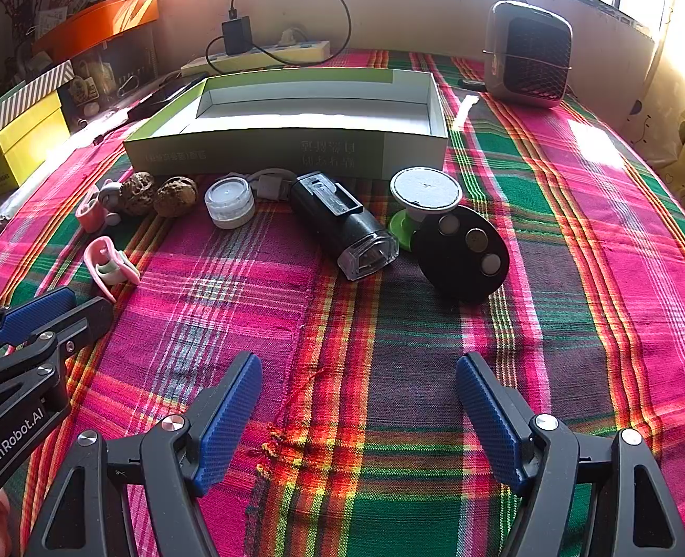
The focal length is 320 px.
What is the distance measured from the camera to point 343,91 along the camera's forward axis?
281 millimetres

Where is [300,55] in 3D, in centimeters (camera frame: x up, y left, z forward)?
(33.9, 6.8, 40.7)

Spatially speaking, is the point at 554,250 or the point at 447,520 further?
the point at 554,250

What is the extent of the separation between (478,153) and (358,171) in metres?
0.106

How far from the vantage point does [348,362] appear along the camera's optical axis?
12.3 centimetres

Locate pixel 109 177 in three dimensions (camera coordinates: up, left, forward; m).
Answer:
(0.094, 0.220, 0.236)

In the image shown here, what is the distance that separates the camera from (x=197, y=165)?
0.208 metres

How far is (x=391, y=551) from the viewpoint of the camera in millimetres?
77

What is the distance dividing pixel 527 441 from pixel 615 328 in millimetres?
113

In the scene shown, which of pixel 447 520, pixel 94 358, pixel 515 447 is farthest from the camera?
pixel 94 358

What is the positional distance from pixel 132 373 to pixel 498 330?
0.164 meters

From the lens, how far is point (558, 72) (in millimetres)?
261

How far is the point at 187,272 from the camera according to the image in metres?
0.156

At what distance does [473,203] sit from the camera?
7.00 inches

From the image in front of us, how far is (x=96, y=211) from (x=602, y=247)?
0.348 m

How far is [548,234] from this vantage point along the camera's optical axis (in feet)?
0.542

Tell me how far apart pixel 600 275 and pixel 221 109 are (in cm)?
36.4

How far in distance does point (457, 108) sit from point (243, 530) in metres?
0.364

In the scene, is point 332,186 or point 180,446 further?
point 332,186

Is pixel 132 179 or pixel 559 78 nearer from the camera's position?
pixel 132 179

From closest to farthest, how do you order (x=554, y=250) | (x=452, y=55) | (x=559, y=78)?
(x=554, y=250) < (x=559, y=78) < (x=452, y=55)

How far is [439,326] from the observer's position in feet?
0.433

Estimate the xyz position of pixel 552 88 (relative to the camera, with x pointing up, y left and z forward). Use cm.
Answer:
(23.1, -25.2, 27.8)
